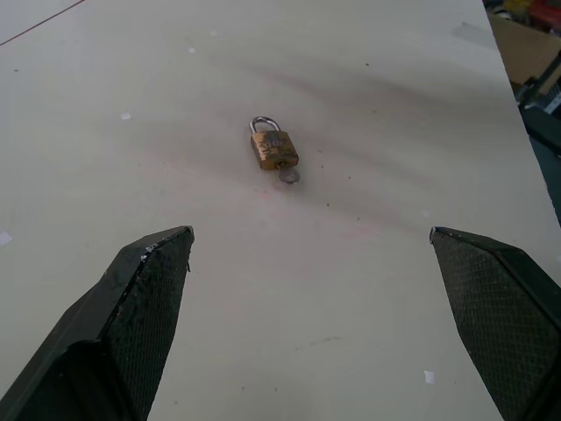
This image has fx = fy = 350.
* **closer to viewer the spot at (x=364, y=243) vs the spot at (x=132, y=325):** The spot at (x=132, y=325).
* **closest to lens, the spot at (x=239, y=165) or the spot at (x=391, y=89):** The spot at (x=239, y=165).
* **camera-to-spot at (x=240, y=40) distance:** 290 millimetres.
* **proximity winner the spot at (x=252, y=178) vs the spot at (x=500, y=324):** The spot at (x=500, y=324).
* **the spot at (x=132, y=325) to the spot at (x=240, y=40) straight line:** 280 millimetres.
